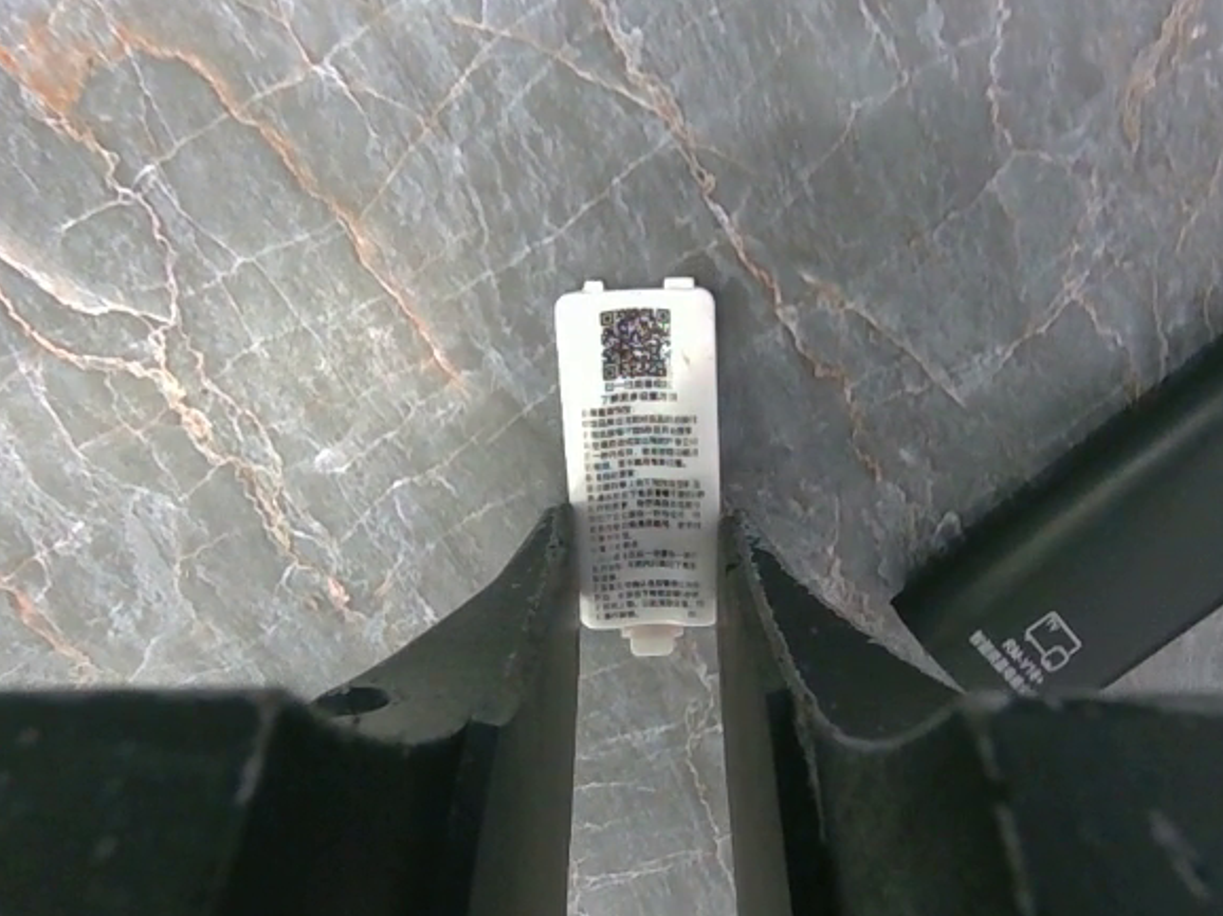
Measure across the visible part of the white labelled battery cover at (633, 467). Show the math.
Real size: about 2.4 cm
Edge pixels: (569, 471), (719, 464)
Size in pixels = sqrt((719 - 569)^2 + (471 - 464)^2) = 150 px
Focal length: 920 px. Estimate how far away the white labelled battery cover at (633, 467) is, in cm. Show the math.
Depth = focal length * real size / size in pixels = 920 * 2.4 / 150 = 14.7 cm
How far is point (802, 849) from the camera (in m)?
0.062
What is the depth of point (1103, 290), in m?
0.145
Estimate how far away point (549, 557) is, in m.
0.118
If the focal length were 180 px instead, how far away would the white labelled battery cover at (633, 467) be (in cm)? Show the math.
Depth = focal length * real size / size in pixels = 180 * 2.4 / 150 = 2.9 cm
